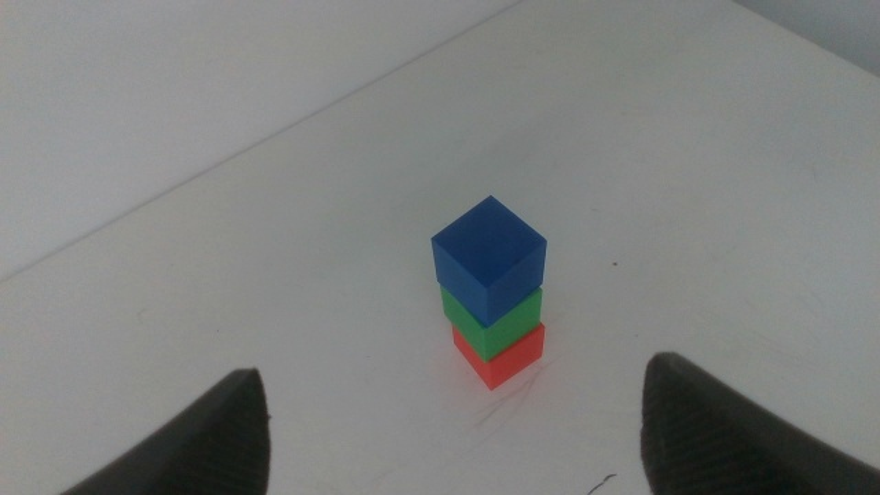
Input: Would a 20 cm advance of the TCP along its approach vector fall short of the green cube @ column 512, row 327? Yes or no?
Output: yes
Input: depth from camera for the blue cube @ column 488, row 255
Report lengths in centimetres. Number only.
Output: 36.7
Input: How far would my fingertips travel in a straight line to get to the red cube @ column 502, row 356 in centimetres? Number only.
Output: 32.6
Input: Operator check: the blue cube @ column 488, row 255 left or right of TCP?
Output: right
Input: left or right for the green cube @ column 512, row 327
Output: right
